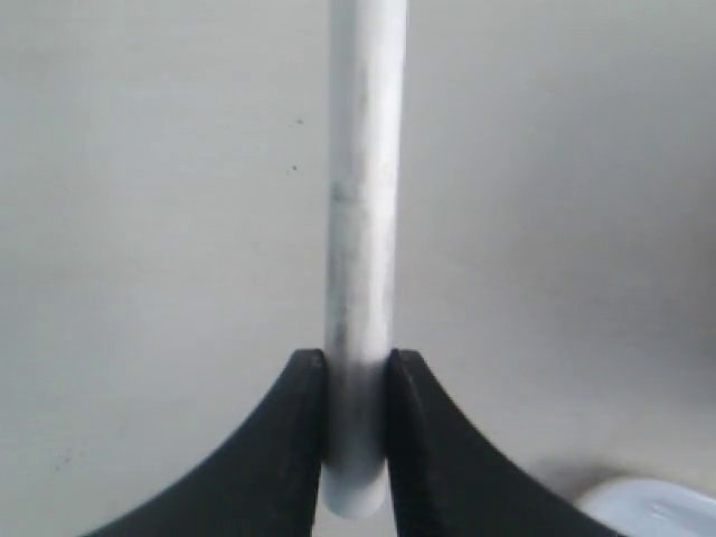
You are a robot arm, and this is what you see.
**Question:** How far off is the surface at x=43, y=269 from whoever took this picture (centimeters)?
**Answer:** 19 centimeters

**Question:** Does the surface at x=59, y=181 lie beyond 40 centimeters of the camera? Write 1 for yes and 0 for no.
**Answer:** 0

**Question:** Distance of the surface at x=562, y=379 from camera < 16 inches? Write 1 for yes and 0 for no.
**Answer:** 1

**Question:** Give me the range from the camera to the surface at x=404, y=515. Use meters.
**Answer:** 0.09 meters

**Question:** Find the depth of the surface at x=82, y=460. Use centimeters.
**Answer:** 20 centimeters

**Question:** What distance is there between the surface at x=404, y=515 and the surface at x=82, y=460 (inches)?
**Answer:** 6 inches

